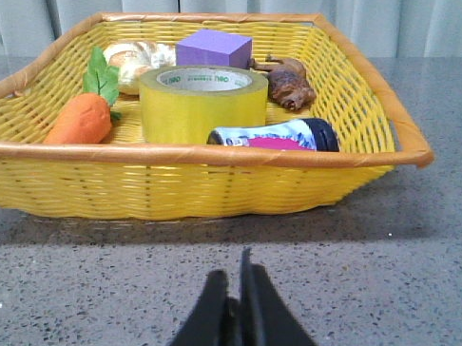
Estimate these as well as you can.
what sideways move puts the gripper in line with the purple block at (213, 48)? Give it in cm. Looks like 2.1 cm to the left.
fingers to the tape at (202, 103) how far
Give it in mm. About 257 mm from the tape at (202, 103).
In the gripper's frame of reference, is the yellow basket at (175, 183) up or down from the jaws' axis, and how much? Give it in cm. You'd move 2.5 cm down.
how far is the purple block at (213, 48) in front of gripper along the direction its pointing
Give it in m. Close to 0.375 m.
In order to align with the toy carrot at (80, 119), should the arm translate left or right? Left, no doubt.
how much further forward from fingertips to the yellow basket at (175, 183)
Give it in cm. Something like 14.5 cm.
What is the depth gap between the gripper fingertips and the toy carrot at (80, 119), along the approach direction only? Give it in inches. 10.3 in from the fingertips.
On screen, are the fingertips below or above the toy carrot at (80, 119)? In the shot, the fingertips are below the toy carrot at (80, 119).
